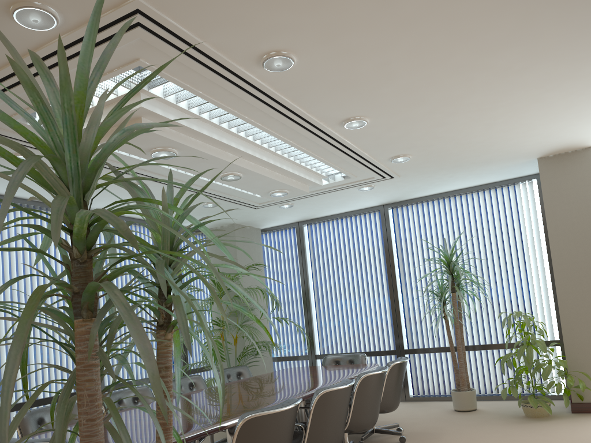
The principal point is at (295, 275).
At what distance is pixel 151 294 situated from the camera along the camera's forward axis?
1.22 m

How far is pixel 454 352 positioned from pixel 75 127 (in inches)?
254

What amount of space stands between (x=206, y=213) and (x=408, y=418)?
3.96m

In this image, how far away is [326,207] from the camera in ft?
25.6

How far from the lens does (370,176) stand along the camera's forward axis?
6266mm

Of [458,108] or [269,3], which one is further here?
[458,108]

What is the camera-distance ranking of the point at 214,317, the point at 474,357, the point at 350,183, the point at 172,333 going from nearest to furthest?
the point at 172,333, the point at 350,183, the point at 474,357, the point at 214,317

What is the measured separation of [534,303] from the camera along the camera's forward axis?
22.9ft

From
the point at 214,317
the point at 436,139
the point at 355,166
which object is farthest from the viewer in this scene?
the point at 214,317

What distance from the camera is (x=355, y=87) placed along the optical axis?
12.4 feet

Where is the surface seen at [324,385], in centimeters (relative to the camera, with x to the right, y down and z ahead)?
(27, 102, 471)

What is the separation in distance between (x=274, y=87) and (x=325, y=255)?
502cm

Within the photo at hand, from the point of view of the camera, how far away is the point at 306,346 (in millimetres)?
8657

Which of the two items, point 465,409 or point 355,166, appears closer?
point 355,166

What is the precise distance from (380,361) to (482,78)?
5.04 metres

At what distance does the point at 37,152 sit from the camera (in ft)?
14.4

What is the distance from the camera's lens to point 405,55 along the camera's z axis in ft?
11.0

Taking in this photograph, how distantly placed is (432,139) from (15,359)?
193 inches

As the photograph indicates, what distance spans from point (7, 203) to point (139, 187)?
372mm

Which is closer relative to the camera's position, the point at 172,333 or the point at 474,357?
the point at 172,333

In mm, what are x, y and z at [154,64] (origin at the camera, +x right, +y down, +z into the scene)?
(-880, -1321, 3188)

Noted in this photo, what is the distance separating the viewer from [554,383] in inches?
223

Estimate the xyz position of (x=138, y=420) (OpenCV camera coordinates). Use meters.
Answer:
(-1.16, 1.07, 3.76)
